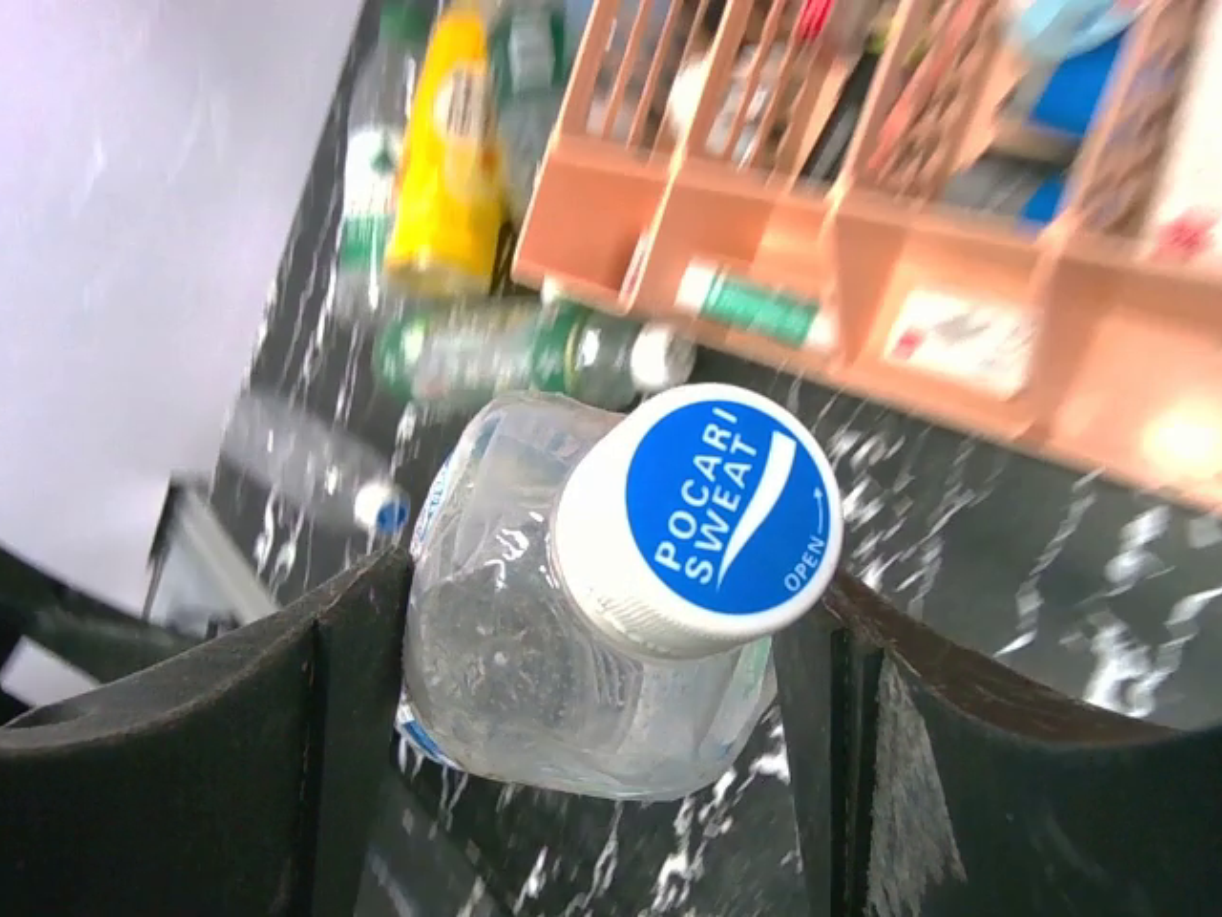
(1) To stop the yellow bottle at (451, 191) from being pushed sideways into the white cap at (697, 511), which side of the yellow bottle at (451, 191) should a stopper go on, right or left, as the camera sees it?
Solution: right
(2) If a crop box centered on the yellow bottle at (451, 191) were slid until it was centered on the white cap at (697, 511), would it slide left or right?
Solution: right
